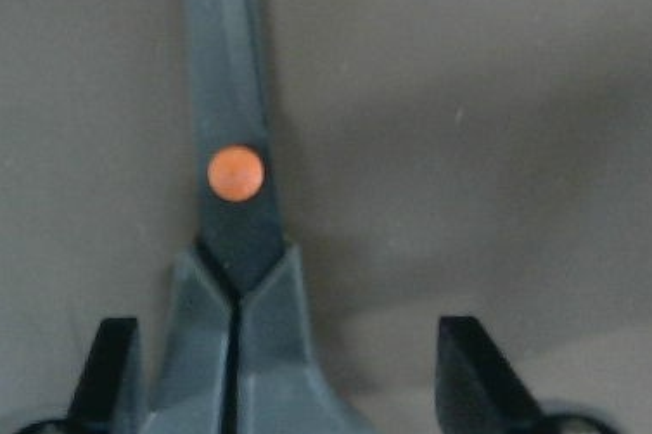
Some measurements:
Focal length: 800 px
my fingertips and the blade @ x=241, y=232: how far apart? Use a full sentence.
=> Right now, the blade @ x=241, y=232 is 4.0 cm from the gripper tips.
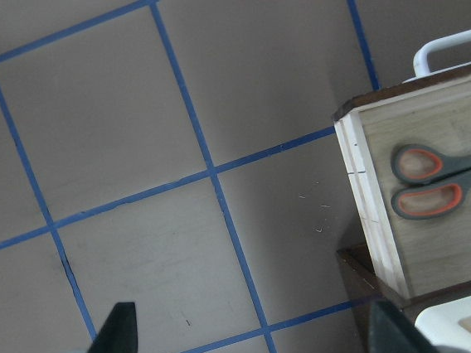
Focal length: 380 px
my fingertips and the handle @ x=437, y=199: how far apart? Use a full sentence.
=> Right now, the handle @ x=437, y=199 is 31.5 cm from the gripper tips.
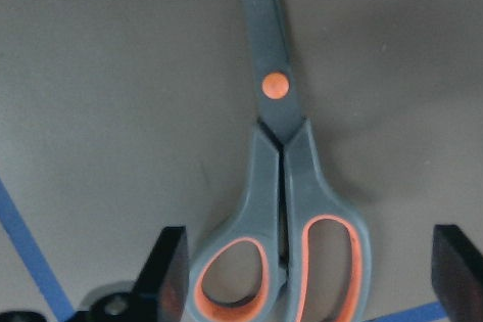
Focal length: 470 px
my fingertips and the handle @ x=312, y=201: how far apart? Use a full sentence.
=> Right now, the handle @ x=312, y=201 is 3.7 cm from the gripper tips.
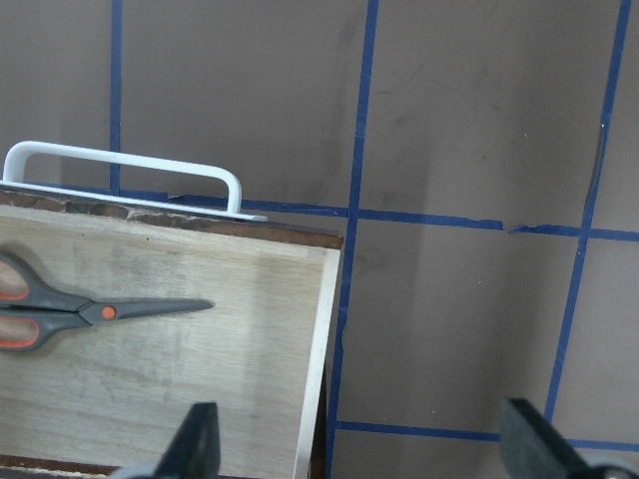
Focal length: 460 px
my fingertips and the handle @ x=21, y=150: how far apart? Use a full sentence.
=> Right now, the handle @ x=21, y=150 is 29.7 cm from the gripper tips.
